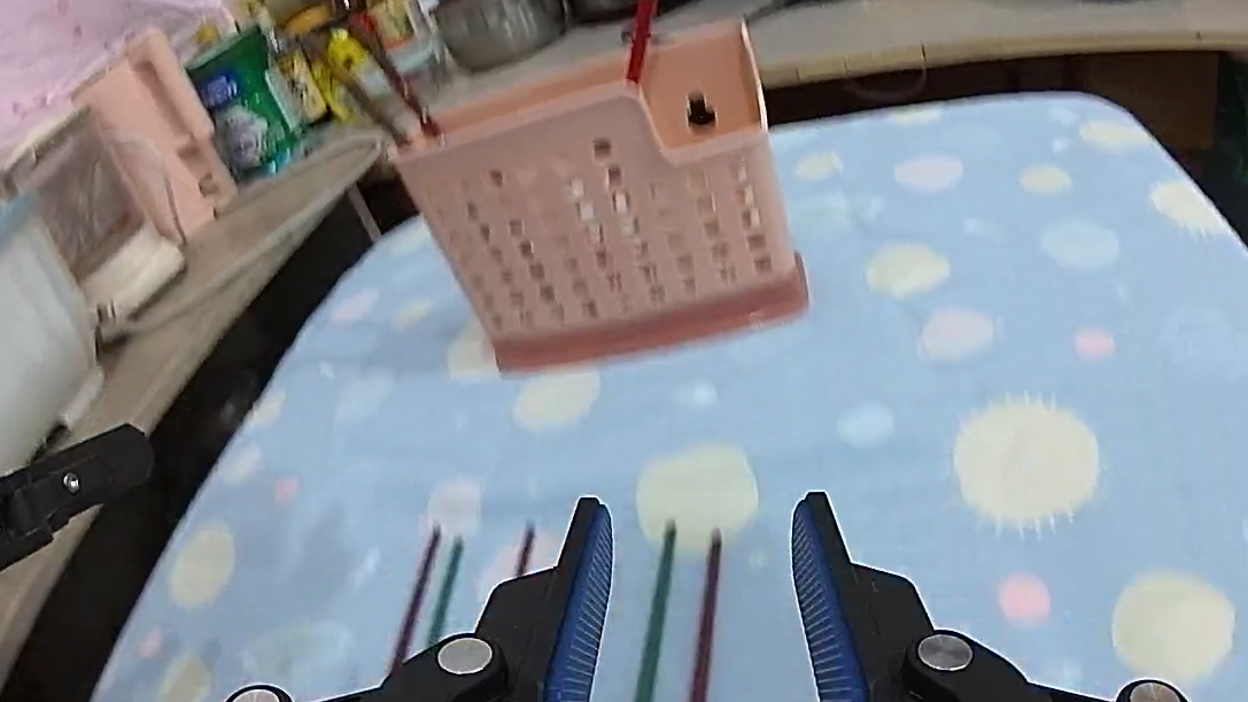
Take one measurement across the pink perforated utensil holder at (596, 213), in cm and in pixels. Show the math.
Real span ≈ 15.7 cm
Edges: (567, 74), (631, 352)
Apparent span = √((631 - 567)² + (352 - 74)²) = 285 px
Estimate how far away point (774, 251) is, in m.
0.36
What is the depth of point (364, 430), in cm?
40.8
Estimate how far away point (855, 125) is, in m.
0.55
